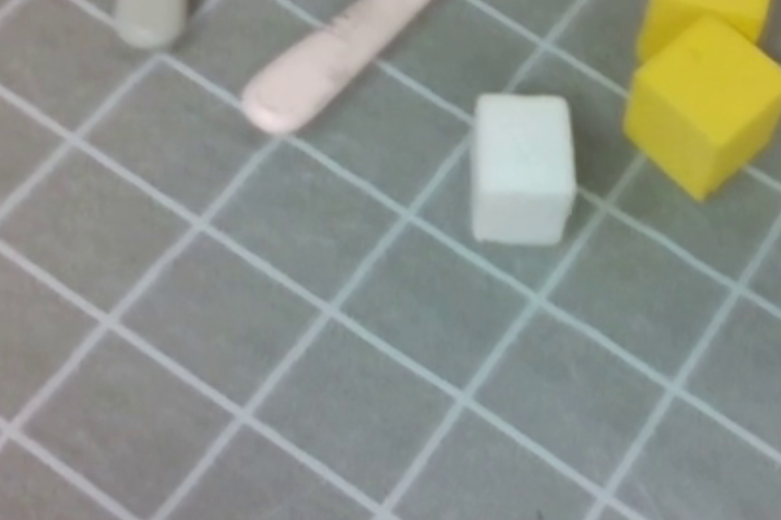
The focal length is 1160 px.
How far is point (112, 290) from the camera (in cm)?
34.8
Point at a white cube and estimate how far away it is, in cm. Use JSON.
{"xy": [522, 133], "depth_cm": 33.9}
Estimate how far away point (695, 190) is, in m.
0.37
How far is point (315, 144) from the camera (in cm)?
37.3
